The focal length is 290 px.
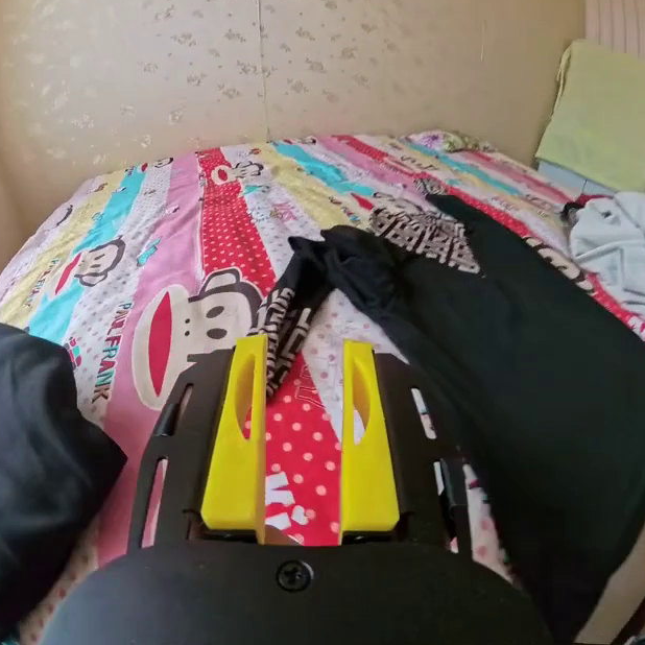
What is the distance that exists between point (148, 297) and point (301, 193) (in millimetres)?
430

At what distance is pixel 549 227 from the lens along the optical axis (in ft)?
2.107

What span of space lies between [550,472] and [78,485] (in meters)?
0.408

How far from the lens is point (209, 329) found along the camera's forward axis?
0.343 meters

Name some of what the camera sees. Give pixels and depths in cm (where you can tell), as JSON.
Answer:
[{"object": "folded black garment", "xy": [1, 473]}, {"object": "colourful cartoon quilt", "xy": [147, 275], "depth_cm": 43.7}, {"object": "green towel", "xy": [617, 113]}, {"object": "black long sleeve", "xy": [533, 379], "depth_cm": 28.7}]

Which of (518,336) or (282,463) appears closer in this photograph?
(282,463)

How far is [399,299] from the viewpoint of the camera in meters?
0.364

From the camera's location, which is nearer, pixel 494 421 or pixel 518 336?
pixel 494 421

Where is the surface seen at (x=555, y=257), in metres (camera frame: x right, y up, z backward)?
(0.505, 0.150, -0.521)

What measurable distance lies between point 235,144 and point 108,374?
1195 mm

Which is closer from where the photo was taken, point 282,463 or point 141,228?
point 282,463

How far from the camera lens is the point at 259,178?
0.767m

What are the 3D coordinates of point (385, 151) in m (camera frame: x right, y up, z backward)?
(0.256, 0.682, -1.065)

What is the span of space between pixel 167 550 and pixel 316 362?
26.2 cm

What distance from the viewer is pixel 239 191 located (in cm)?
69.8

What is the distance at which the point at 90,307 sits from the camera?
1.240 feet

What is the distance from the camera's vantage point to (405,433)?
0.265ft

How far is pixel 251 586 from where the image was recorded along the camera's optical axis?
0.129 feet
